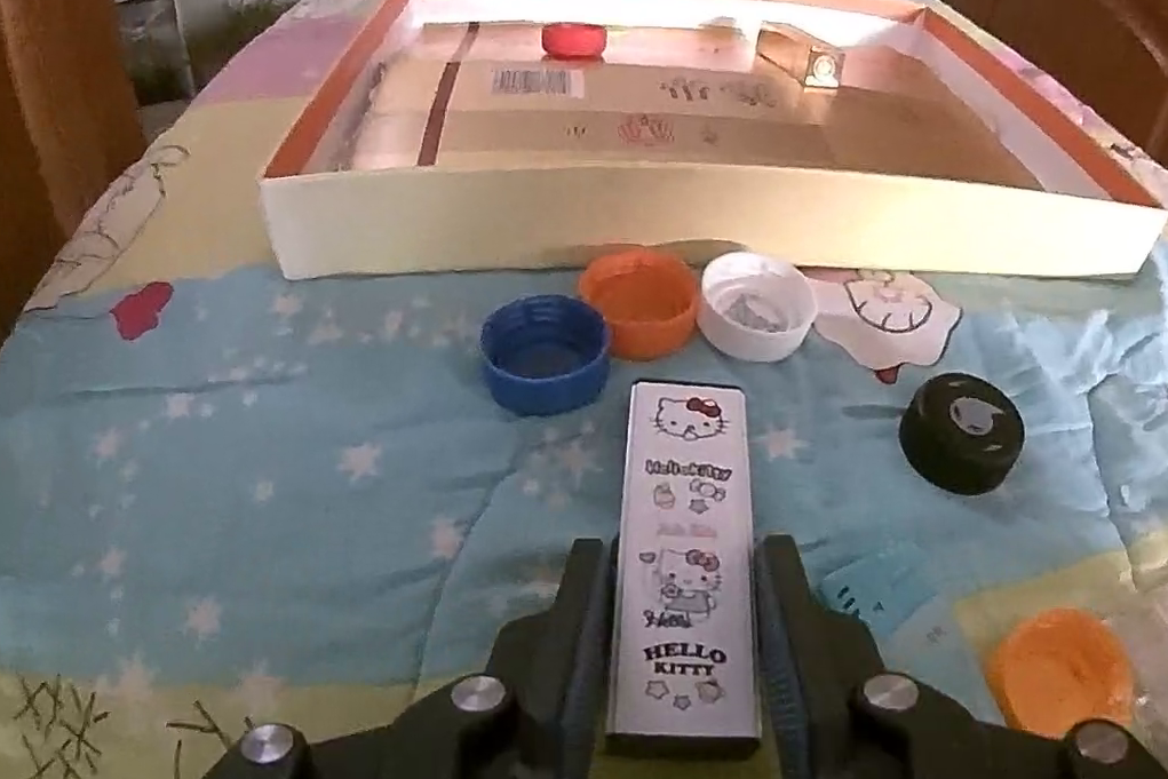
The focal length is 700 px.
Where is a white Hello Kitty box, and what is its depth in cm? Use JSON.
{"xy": [684, 659], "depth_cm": 10.9}
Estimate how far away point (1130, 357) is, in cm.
19.5
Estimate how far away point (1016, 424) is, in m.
0.15
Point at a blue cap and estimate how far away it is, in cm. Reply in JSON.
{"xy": [545, 349], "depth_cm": 16.2}
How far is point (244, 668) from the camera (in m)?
0.10
